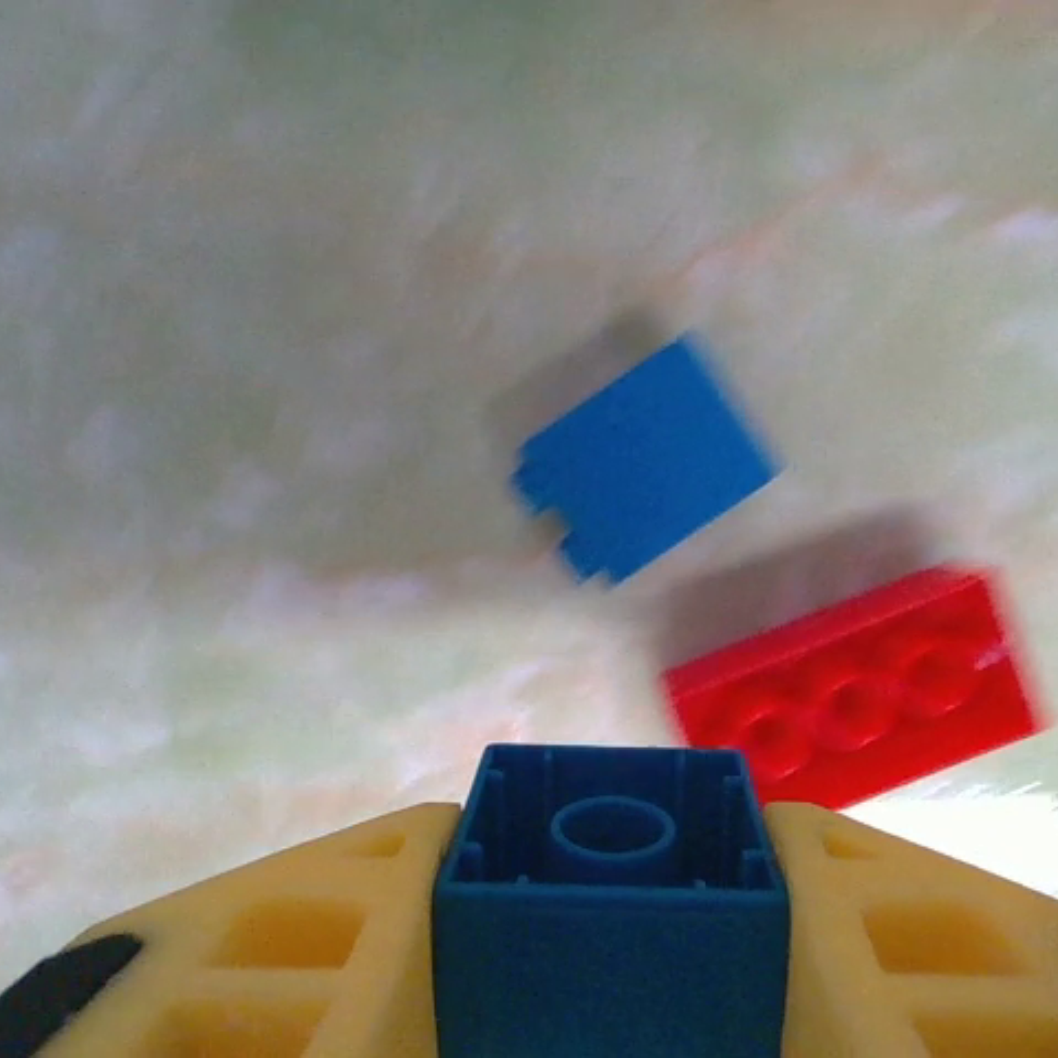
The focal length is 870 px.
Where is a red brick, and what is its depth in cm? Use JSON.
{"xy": [854, 684], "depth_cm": 15.9}
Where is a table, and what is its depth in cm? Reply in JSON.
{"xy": [157, 444], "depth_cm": 17.3}
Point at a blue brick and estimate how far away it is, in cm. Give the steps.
Position in the image: (611, 937)
Edges: (433, 901), (787, 901)
Apparent size = 787 − 433 = 354 px
Physical size ≈ 3.0 cm
Distance = focal length × physical size ÷ apparent size = 870 × 3.0 ÷ 354 = 7.4 cm
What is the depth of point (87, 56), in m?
0.17
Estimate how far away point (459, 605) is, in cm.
17.6
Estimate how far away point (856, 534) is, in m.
0.18
